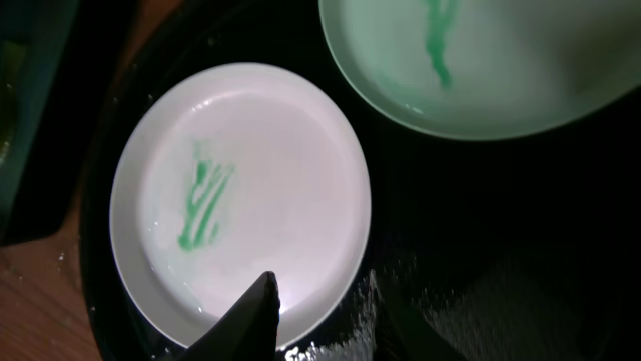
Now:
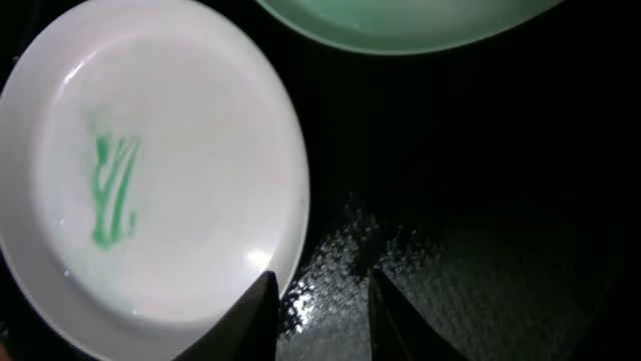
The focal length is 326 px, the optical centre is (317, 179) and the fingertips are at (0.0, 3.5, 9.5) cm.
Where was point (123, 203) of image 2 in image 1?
[210, 216]
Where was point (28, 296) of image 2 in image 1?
[123, 280]
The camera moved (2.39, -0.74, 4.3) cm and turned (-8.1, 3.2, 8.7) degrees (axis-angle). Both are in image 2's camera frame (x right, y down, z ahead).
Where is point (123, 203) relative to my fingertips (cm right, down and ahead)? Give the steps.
In image 1: (210, 216)
Lens distortion: small
Corrected for the turn = (210, 216) rotated by (8.1, -3.2, -8.7) degrees = (194, 187)
Shift in x = 194 - 123 = 71 px
Pixels from centre = 194 - 317 = -123 px
Depth = (focal length × move right - pixels from centre × move ahead) / shift = (326 × 2.39 - (-123) × 4.3) / 71 = (779.14 - (-528.9)) / 71 = 1308.04 / 71 = 18.4 cm
Right of the camera = (x - centre x) × depth / focal length = (123 - 317) × 18.4 / 326 = -10.9 cm
Down from the camera = (y - centre y) × depth / focal length = (203 - 179) × 18.4 / 326 = 1.4 cm
Offset = (right, down, depth) - fingertips = (-10.9, 1.4, 18.4) - (0.0, 3.5, 9.5) = (-10.9, -2.1, 8.9) cm
Between the fingers? no
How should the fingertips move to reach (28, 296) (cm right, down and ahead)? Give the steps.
In image 1: (123, 280)
Lens distortion: small
Corrected for the turn = (123, 280) rotated by (8.1, -3.2, -8.7) degrees = (120, 263)
Shift in x = 120 - 28 = 92 px
Pixels from centre = 120 - 317 = -197 px
Depth = (focal length × move right - pixels from centre × move ahead) / shift = (326 × 2.39 - (-197) × 4.3) / 92 = (779.14 - (-847.1)) / 92 = 1626.24 / 92 = 17.7 cm
Right of the camera ≈ -15.9 cm
Down from the camera ≈ 6.4 cm
Offset = (right, down, depth) - fingertips = (-15.9, 6.4, 17.7) - (0.0, 3.5, 9.5) = (-15.9, 2.9, 8.2) cm
Between the fingers? no
